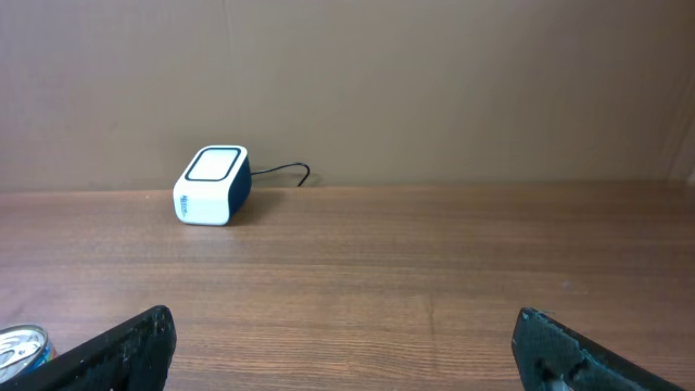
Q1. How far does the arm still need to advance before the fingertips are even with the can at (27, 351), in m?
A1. Approximately 0.136 meters

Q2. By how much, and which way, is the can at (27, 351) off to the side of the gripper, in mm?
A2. Left by 263 millimeters

